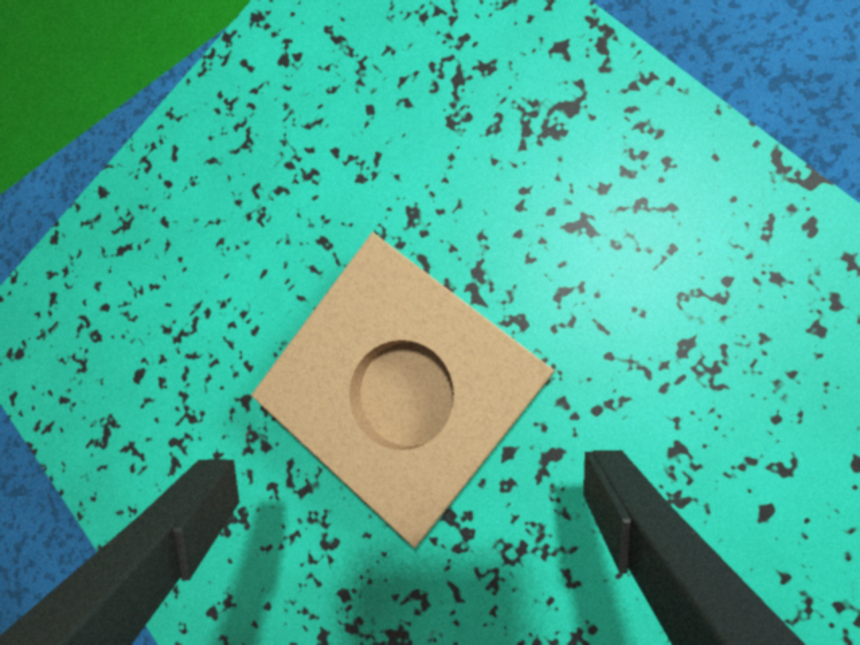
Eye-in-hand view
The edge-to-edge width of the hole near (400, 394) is 3.6cm.
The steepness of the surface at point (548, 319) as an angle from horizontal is 0°.
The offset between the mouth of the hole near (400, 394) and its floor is 1.1cm.
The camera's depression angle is 75°.
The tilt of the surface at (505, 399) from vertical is 90°.
